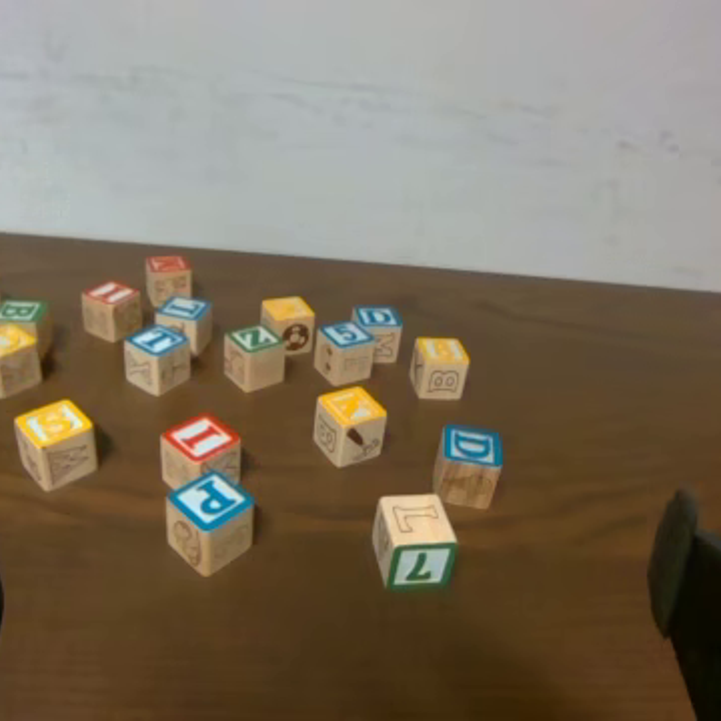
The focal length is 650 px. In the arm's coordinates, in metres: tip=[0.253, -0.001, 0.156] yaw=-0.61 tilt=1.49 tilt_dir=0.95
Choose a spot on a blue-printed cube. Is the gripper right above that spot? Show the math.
Blue-printed cube: at (471, 449)
Where the gripper would land: below the image
Error right in the image ≈ 0.090 m
Error up in the image ≈ 0.212 m
Image right, in the arm's axes = (cos(yaw), sin(yaw)) = (cos(-0.61), sin(-0.61)) = (0.820, -0.573)
Image up, in the arm's axes = (-sin(yaw), cos(yaw)) = (0.573, 0.820)
Move = error right × image right + error up × image up = 0.090 × (0.820, -0.573) + 0.212 × (0.573, 0.820) = (0.195, 0.122) m
New position = tip + move = (0.253, -0.001) + (0.195, 0.122) = (0.448, 0.121) m
Distance to move = √(0.195² + 0.122²) = 0.230 m
Lined up (within 0.02 m)? 0.230 ≥ 0.02, so no
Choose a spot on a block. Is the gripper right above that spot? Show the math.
Block: at (209, 503)
Where the gripper would land: below the image
Error right in the image ≈ -0.042 m
Error up in the image ≈ 0.157 m
Image right, in the arm's axes = (cos(yaw), sin(yaw)) = (cos(-0.61), sin(-0.61)) = (0.820, -0.573)
Image up, in the arm's axes = (-sin(yaw), cos(yaw)) = (0.573, 0.820)
Move = error right × image right + error up × image up = -0.042 × (0.820, -0.573) + 0.157 × (0.573, 0.820) = (0.056, 0.153) m
New position = tip + move = (0.253, -0.001) + (0.056, 0.153) = (0.309, 0.152) m
Distance to move = √(0.056² + 0.153²) = 0.163 m
Lined up (within 0.02 m)? 0.163 ≥ 0.02, so no
